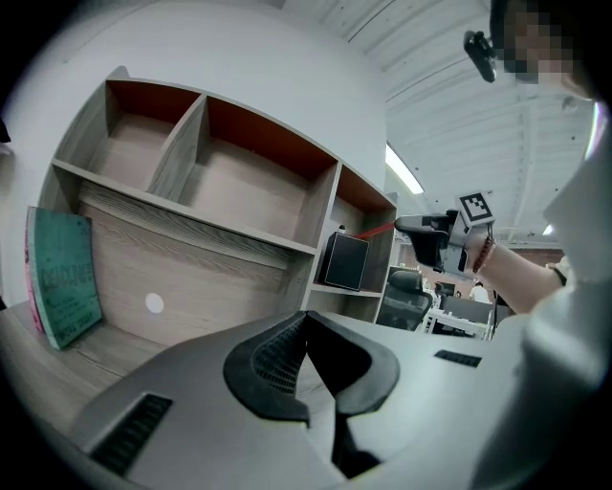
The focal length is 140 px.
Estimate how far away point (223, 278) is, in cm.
30.9
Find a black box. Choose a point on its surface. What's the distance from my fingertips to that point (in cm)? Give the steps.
Where the fingertips would meet: at (313, 308), depth ≈ 11.0 cm
Black box: at (346, 261), depth ≈ 30.7 cm
Forward = object depth - fingertip depth = 30.7 - 11.0 = 19.7 cm
Right of the fingertips ≈ 8.5 cm
Down from the fingertips ≈ -1.0 cm
Straight-line distance = √(forward² + right² + down²) = √(19.7² + 8.5² + (-1.0)²) = 21.5 cm
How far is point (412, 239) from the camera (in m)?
0.272
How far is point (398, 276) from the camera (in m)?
1.209
